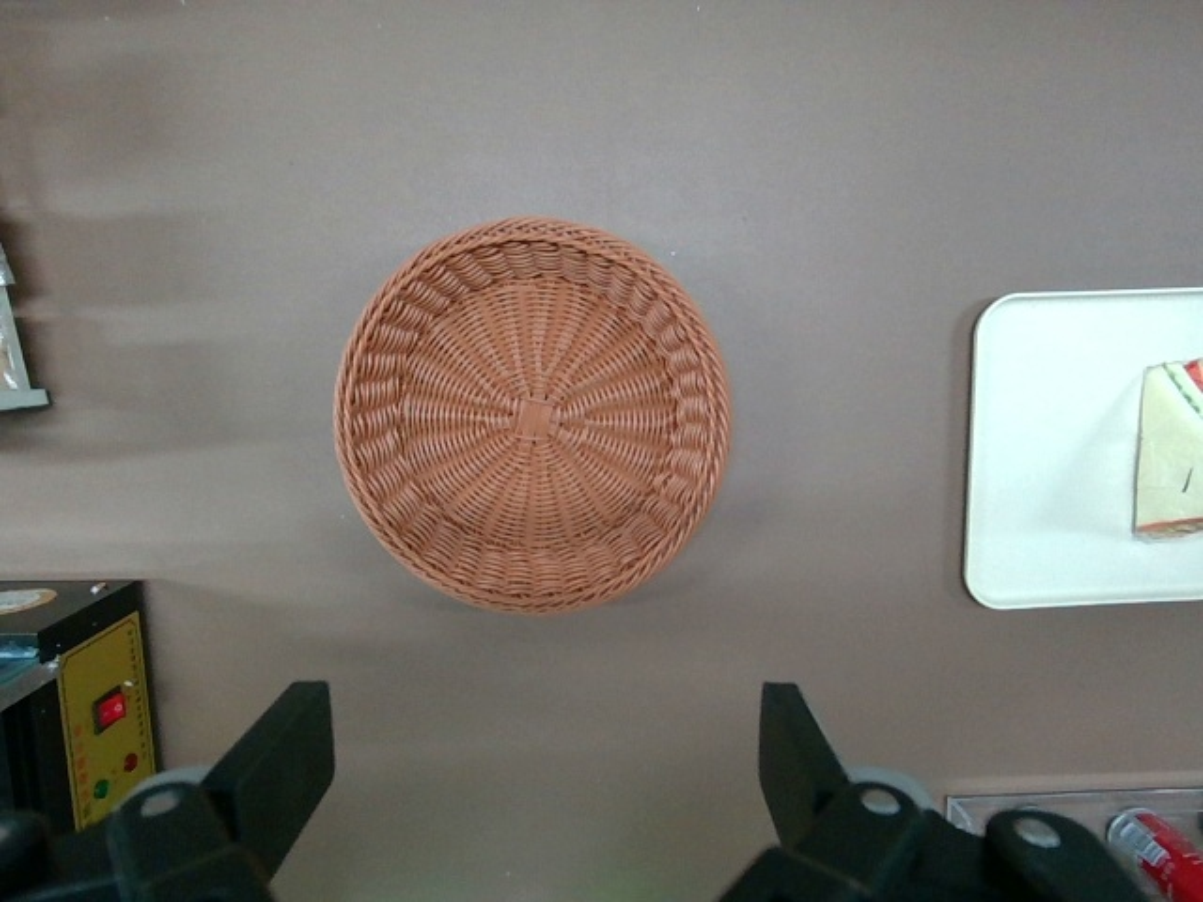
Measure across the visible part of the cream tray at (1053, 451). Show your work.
Actual size ≈ 26.4 cm
Opposite edges: (1083, 292), (1083, 604)
Size in pixels = 604 - 292 = 312 px
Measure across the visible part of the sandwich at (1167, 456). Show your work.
Actual size ≈ 14.7 cm
Opposite edges: (1167, 363), (1167, 538)
Size in pixels = 538 - 363 = 175 px
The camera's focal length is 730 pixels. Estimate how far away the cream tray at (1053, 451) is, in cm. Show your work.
Distance = focal length · actual size / size in pixels = 730 · 26.4 / 312 = 61.8 cm
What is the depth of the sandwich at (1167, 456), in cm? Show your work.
Distance = focal length · actual size / size in pixels = 730 · 14.7 / 175 = 61.3 cm
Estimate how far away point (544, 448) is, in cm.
58.6
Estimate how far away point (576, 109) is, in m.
0.56
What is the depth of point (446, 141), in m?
0.56
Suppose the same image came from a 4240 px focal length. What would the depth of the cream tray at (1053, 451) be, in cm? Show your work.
Distance = focal length · actual size / size in pixels = 4240 · 26.4 / 312 = 358.8 cm
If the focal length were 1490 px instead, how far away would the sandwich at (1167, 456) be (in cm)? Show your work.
Distance = focal length · actual size / size in pixels = 1490 · 14.7 / 175 = 125.2 cm
